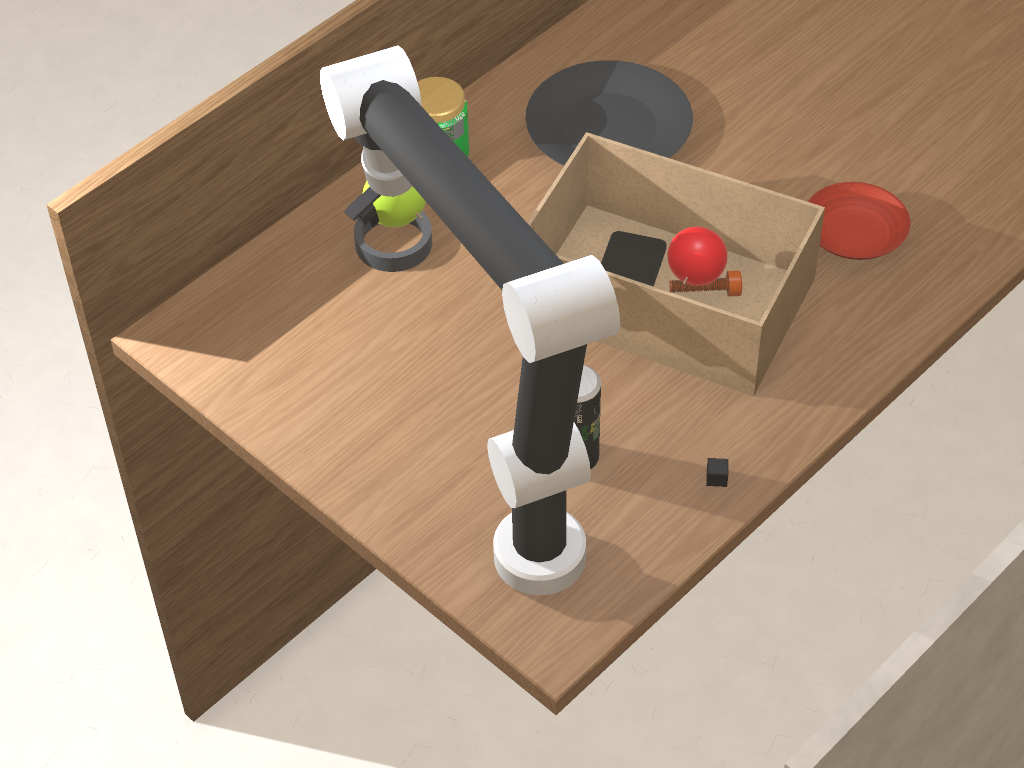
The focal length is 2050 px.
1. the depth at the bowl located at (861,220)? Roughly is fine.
8 feet.
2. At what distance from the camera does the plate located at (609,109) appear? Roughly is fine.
9 feet.
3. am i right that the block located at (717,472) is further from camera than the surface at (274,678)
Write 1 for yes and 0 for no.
0
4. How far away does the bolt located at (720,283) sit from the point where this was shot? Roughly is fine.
8 feet.
